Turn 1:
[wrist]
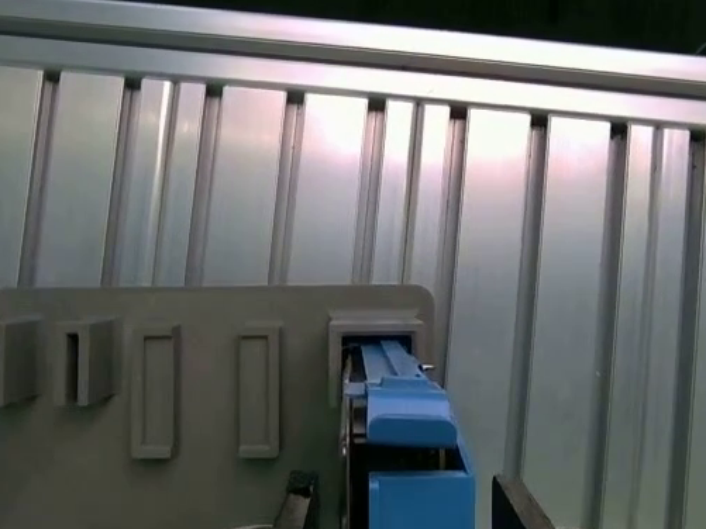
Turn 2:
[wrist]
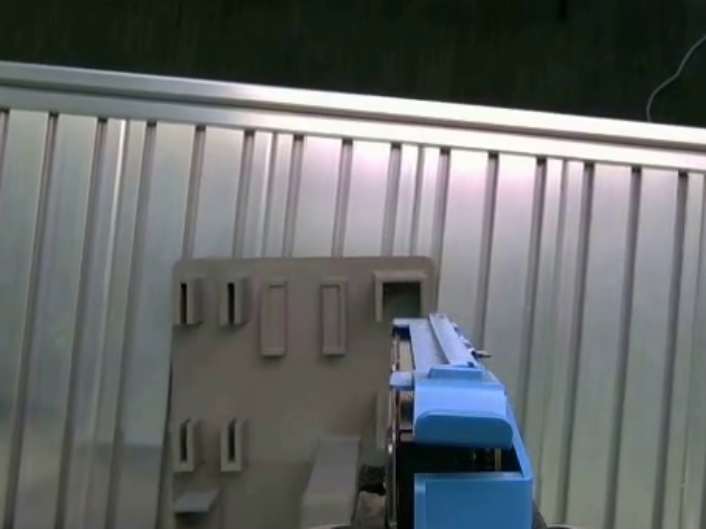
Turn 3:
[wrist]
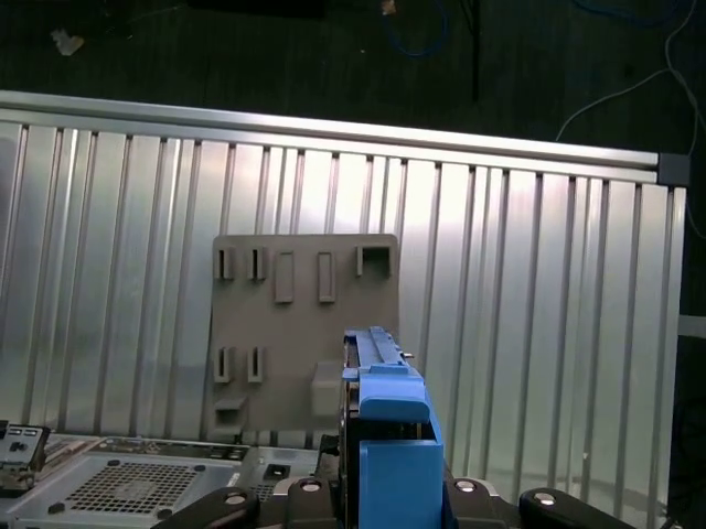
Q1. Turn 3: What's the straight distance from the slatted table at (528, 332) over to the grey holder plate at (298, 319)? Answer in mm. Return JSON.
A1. {"value_mm": 263}

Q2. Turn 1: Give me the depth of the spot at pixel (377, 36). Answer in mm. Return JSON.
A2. {"value_mm": 266}

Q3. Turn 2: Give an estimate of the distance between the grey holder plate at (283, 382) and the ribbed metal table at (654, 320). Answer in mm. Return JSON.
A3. {"value_mm": 303}

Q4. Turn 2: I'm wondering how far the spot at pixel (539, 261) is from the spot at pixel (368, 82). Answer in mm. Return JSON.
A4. {"value_mm": 896}

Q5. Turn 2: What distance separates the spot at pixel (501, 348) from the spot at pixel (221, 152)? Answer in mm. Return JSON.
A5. {"value_mm": 275}

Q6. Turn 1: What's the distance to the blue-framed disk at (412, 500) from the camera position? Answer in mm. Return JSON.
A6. {"value_mm": 106}

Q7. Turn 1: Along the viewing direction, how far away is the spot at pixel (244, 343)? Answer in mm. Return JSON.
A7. {"value_mm": 250}

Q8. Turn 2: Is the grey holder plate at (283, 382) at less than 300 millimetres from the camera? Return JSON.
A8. {"value": false}

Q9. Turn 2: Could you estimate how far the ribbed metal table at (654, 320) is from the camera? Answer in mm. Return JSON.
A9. {"value_mm": 484}

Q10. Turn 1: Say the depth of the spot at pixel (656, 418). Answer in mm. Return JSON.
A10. {"value_mm": 263}

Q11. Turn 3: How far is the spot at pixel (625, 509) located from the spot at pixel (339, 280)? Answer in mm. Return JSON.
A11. {"value_mm": 423}

